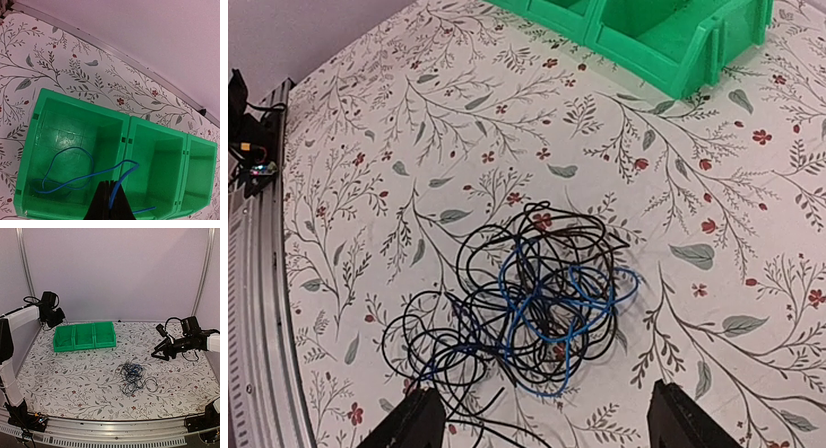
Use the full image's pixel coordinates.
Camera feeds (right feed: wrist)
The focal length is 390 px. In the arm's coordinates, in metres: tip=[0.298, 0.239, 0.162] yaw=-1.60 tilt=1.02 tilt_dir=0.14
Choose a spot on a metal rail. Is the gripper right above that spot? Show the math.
Metal rail: pixel (254, 314)
Where the gripper would land: (609, 412)
Error right in the picture ≈ -0.390 m
Error up in the picture ≈ 0.085 m
Picture right, in the arm's axes = (cos(yaw), sin(yaw)) = (cos(-1.60), sin(-1.60)) = (-0.029, -1.000)
Picture up, in the arm's axes = (-sin(yaw), cos(yaw)) = (1.000, -0.029)
Move = error right * picture right + error up * picture up = -0.390 * (-0.029, -1.000) + 0.085 * (1.000, -0.029) = (0.096, 0.388) m
Goal = tip + move = (0.298, 0.239) + (0.096, 0.388) = (0.394, 0.627) m
Distance to move = sqrt(0.096^2 + 0.388^2) = 0.400 m
Lined up (within 0.02 m)? 0.400 >= 0.02, so no
